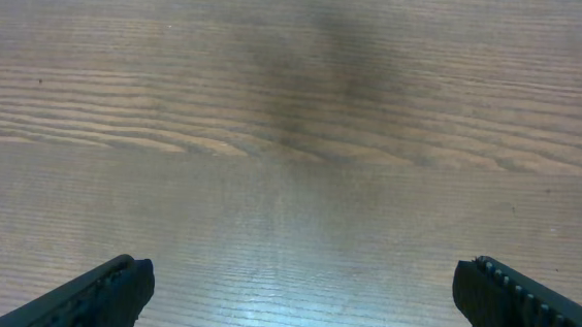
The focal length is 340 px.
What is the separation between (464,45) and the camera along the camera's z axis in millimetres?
336

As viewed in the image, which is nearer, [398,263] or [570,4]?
[398,263]

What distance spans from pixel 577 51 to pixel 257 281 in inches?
15.60

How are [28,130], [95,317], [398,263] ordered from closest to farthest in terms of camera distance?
[95,317], [398,263], [28,130]

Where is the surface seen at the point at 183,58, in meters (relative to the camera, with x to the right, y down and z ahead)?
(-0.112, -0.110, 0.351)

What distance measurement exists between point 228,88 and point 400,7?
0.201 metres

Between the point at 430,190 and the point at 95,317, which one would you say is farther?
the point at 430,190

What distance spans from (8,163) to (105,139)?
9.8 cm

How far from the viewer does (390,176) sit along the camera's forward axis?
0.317 meters

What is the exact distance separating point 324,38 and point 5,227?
0.362 metres

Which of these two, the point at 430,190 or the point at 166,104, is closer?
the point at 430,190

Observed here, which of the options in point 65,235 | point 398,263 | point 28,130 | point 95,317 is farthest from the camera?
point 28,130

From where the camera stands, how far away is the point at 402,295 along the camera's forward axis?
298 mm

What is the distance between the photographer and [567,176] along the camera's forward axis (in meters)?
0.307

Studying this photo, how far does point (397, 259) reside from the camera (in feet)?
0.995

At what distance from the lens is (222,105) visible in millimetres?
339

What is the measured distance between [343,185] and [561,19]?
294 mm

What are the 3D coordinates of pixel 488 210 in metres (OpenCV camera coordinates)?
(0.186, 0.045, 0.306)

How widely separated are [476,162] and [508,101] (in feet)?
0.239

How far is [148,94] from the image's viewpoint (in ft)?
1.135

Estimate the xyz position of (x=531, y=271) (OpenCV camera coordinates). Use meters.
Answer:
(0.219, 0.099, 0.295)

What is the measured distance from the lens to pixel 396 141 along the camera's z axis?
1.058ft

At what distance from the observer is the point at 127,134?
0.339 meters
